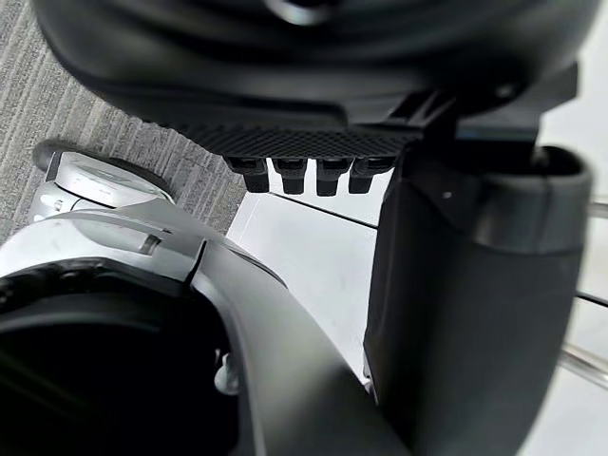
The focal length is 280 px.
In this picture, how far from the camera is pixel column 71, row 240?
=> roughly 89 mm
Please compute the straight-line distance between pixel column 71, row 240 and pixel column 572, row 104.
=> roughly 230 mm
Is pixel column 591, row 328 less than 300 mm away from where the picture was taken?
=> yes
